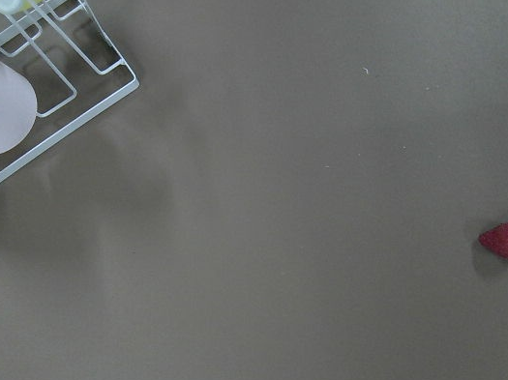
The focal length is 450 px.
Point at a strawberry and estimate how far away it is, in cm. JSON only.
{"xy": [503, 240], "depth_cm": 37.8}
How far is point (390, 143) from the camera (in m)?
0.426
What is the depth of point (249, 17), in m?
0.461
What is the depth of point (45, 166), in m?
0.445
